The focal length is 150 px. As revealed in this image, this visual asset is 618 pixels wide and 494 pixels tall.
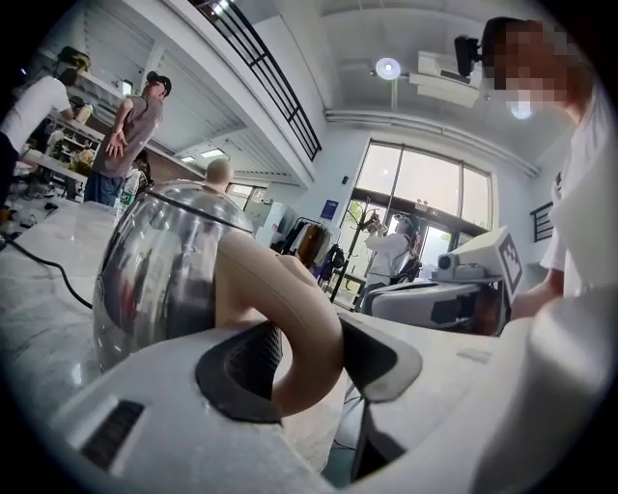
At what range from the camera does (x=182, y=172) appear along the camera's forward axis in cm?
394.3

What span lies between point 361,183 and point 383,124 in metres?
1.800

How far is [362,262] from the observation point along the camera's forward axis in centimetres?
307.5

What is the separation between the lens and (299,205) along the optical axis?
356.6 centimetres

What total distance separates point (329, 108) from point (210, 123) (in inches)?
123.61

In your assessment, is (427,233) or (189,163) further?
(189,163)

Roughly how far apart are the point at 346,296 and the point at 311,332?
9.950 ft

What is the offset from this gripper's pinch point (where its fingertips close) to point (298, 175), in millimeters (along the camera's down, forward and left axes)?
(-1581, 2945, 250)

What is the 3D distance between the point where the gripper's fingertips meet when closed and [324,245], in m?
2.757

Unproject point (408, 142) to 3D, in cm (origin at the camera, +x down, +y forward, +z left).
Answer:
(-273.8, 300.9, -266.4)

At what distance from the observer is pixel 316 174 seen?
3550 mm

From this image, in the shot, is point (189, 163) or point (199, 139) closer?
point (199, 139)

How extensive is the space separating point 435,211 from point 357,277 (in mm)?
2345

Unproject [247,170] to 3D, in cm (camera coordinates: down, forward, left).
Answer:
(-234.6, 415.9, 197.4)

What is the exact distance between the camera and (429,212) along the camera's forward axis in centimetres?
270.9

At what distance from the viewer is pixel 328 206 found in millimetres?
3299

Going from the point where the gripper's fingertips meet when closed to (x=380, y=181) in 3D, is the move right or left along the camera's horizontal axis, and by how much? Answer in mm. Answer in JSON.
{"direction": "right", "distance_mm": 1740}

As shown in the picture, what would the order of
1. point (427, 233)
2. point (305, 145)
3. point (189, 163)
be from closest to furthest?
point (427, 233) → point (305, 145) → point (189, 163)

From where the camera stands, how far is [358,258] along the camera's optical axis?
3.118 meters

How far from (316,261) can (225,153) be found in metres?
3.354

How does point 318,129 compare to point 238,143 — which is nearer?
point 238,143

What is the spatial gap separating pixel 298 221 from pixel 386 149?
10.292 ft

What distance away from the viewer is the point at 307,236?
2912 mm

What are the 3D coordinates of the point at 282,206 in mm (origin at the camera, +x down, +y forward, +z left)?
(-852, 3274, 630)

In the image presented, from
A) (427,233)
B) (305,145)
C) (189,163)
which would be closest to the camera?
(427,233)

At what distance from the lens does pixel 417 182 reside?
9.563 ft
